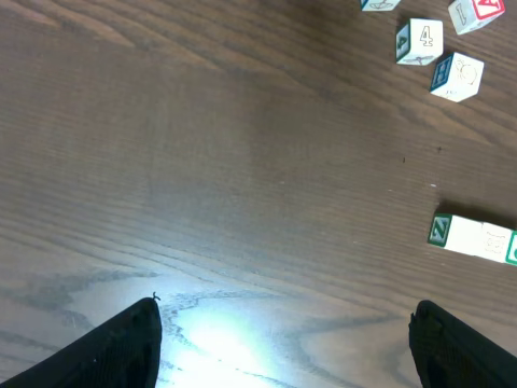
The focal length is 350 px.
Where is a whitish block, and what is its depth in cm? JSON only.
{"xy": [419, 36], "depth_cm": 29.8}
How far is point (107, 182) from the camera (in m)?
0.291
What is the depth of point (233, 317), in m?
0.306
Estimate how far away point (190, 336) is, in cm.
30.1
